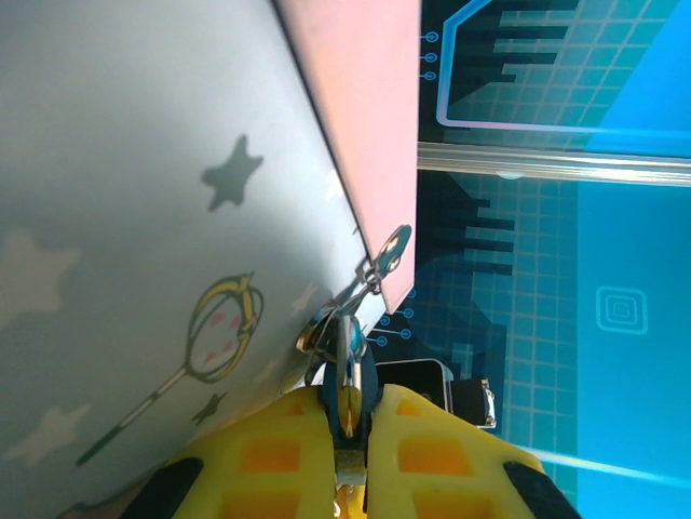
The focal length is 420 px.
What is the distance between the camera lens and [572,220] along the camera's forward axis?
0.75 metres

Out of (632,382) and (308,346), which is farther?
(632,382)

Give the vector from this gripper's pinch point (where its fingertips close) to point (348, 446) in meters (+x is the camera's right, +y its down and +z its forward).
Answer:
(-0.001, -0.001, -0.018)

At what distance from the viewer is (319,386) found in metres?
0.09

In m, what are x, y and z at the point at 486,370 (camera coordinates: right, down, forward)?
(0.233, 0.184, 0.692)

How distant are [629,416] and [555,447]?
12.3 cm

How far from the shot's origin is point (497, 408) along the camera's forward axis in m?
0.67

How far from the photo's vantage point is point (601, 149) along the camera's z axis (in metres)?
0.74

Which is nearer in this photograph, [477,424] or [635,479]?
[477,424]

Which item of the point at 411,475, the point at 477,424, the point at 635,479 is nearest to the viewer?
the point at 411,475

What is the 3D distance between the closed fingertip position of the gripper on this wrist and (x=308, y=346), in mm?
18

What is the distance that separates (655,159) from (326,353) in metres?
0.86

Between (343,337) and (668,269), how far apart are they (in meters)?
0.82

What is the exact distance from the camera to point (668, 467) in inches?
23.93

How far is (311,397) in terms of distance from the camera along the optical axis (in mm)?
84

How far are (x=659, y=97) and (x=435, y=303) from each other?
0.46 meters

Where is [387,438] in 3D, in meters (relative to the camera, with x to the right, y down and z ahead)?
(0.007, 0.029, 0.069)

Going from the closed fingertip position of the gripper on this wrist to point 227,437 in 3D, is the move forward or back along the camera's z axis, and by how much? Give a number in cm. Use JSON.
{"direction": "back", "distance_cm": 2.4}

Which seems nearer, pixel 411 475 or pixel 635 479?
pixel 411 475

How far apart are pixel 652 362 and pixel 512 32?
543mm

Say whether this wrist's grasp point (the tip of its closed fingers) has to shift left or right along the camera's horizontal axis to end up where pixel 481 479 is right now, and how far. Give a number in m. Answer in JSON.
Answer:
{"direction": "right", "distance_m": 0.018}

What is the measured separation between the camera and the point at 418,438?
0.07m

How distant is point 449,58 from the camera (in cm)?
61.1

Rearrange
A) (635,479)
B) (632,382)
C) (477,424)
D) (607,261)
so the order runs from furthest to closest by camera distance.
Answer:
(607,261) > (632,382) > (635,479) > (477,424)

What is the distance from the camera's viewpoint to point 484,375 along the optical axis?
0.69 m

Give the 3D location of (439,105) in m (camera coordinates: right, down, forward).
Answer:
(0.159, -0.258, 0.706)

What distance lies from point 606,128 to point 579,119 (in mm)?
51
